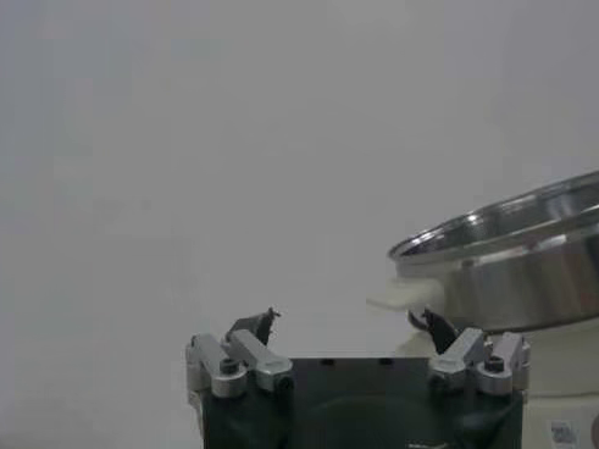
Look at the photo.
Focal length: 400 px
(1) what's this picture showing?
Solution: A two-fingered gripper in front of a plain pale background, with a round silver metal vessel on a pale base at the right.
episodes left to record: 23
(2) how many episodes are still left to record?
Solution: There are 23 episodes left to record.
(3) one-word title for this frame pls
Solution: Gripper
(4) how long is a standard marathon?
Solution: about 42.2 km
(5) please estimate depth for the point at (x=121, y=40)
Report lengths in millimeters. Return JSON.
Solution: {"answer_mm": 643}
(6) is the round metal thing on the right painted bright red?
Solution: No, it's a shiny silver color.
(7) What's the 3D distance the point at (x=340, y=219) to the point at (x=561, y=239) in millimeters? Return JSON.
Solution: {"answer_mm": 440}
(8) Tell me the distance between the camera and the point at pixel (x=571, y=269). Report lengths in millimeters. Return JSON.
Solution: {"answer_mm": 257}
